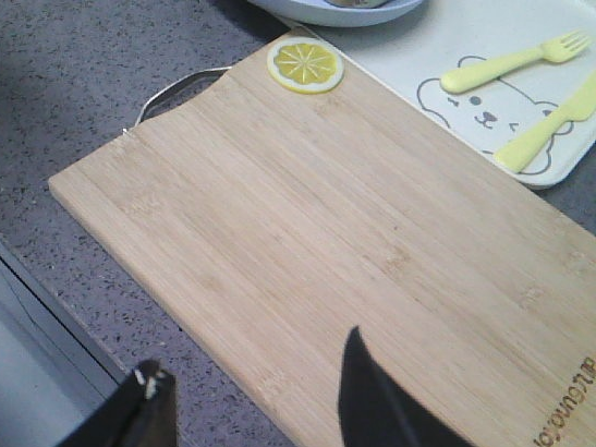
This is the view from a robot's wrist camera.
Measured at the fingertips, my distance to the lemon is 341 mm.
